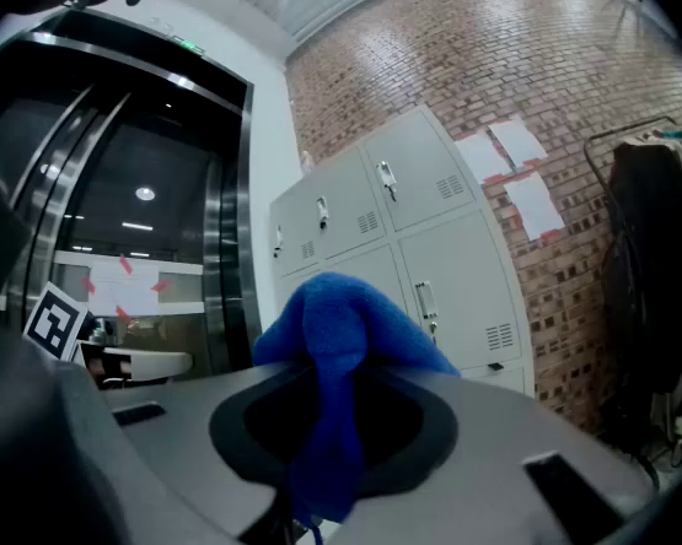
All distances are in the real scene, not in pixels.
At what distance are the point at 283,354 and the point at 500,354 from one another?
1.858 feet

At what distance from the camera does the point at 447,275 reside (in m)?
0.484

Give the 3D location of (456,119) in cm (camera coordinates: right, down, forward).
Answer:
(67.8, -88.1, 78.5)

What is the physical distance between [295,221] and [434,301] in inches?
26.25

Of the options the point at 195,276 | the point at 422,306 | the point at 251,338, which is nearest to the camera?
the point at 422,306

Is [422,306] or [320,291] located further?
[422,306]

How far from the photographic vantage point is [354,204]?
26.18 inches

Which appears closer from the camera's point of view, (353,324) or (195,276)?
(353,324)

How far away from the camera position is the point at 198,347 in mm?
718

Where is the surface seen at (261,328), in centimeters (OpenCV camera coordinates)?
(-34.6, 24.6, 75.5)

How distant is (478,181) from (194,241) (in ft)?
4.853

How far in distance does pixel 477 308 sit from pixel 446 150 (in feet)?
1.620

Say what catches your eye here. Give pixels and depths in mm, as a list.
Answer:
- lockers (409, 248): 547 mm
- blue cloth (333, 357): 90 mm

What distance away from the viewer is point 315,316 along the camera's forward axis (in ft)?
0.307

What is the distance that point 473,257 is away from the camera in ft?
1.465

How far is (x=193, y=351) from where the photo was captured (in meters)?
0.695

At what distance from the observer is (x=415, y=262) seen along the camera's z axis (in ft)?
1.757

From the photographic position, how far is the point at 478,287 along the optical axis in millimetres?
436
